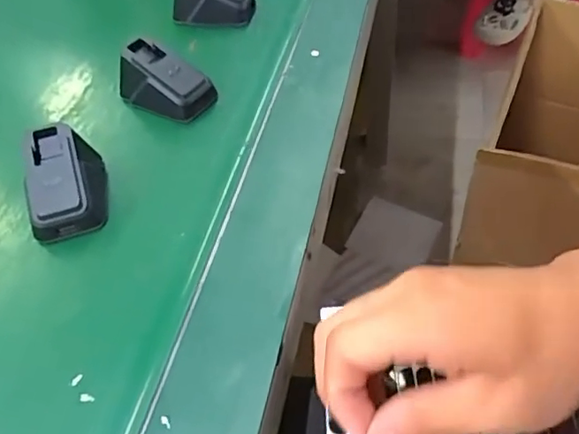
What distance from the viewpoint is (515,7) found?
1.368m

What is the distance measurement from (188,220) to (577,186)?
1.308ft

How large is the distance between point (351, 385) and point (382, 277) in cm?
83.3

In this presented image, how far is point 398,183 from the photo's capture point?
125.9 centimetres

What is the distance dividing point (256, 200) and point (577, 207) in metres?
0.370

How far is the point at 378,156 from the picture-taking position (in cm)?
123.7

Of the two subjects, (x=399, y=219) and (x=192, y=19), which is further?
(x=399, y=219)

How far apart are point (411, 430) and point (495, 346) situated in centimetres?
5.1

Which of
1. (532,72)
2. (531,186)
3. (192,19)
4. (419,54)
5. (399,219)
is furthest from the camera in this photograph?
(419,54)

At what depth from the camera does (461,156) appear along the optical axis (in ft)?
4.256

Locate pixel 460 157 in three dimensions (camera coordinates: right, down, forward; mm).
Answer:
(405, -141, 1294)

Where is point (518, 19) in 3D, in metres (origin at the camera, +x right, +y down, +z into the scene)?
(0.580, -0.503, 1.349)

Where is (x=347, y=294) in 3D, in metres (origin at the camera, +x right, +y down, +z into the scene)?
(0.114, 0.147, 1.081)

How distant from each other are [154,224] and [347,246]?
81.4 cm

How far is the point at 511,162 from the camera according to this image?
57.2cm

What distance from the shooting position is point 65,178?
34.9 centimetres

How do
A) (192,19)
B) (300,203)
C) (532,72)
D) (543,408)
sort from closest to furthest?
1. (543,408)
2. (300,203)
3. (192,19)
4. (532,72)

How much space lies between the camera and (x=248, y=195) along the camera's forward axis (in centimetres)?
36.8

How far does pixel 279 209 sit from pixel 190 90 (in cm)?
11.7

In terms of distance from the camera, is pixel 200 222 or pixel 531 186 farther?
pixel 531 186

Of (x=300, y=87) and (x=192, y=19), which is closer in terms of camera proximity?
(x=300, y=87)

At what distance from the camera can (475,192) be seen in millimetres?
633

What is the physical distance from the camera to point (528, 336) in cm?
21.5
